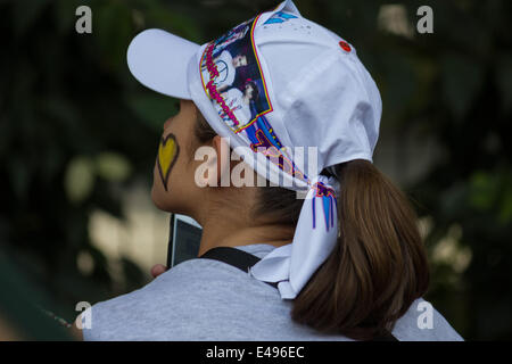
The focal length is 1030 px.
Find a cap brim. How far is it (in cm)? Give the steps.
Location: (162, 61)
Opposite edges: (137, 35), (190, 99)
Size in the image = sqrt((190 - 137)^2 + (99 - 35)^2) = 83 px
Real size ≈ 9.0 cm
Distance = focal length * real size / size in the image = 1030 * 9.0 / 83 = 111.7 cm
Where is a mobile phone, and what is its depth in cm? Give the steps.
Location: (182, 239)
Opposite edges: (179, 263), (187, 216)
Size in the image = sqrt((187 - 179)^2 + (263 - 216)^2) = 48 px
Real size ≈ 5.2 cm
Distance = focal length * real size / size in the image = 1030 * 5.2 / 48 = 111.6 cm
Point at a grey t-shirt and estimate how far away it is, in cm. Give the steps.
Location: (226, 308)
Opposite edges: (93, 305), (459, 336)
Size in the image = sqrt((459 - 93)^2 + (336 - 305)^2) = 367 px
Real size ≈ 32.2 cm
Distance = focal length * real size / size in the image = 1030 * 32.2 / 367 = 90.4 cm
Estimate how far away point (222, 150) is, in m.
1.010
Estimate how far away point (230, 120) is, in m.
1.001
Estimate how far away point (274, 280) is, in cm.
93.8
